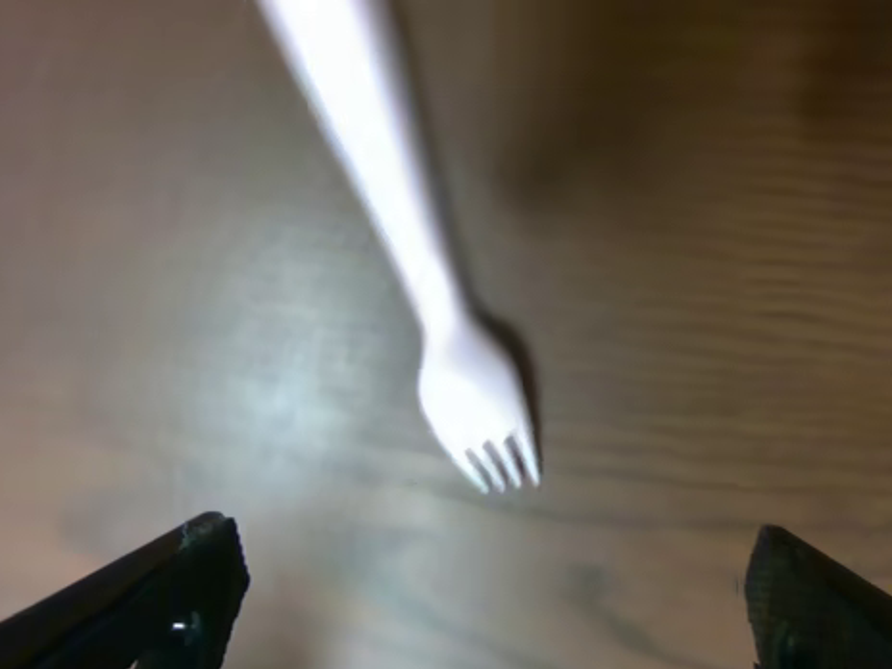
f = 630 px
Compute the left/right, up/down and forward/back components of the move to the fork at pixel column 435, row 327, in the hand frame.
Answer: 1.4 centimetres left, 0.5 centimetres up and 8.3 centimetres forward.
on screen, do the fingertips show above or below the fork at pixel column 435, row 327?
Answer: Below.
